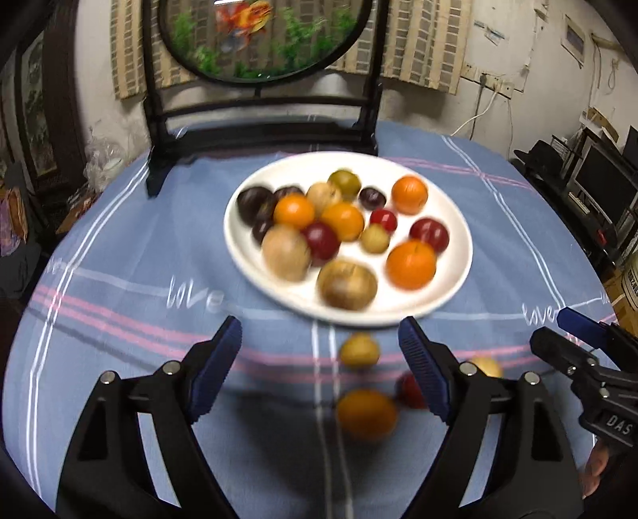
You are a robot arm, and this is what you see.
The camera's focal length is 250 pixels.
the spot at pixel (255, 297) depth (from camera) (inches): 7.9
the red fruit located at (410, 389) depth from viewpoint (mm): 136
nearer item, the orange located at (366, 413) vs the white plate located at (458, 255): orange
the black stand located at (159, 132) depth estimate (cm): 29.3
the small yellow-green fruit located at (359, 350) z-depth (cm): 15.5
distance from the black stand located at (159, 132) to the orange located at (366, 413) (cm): 43.6
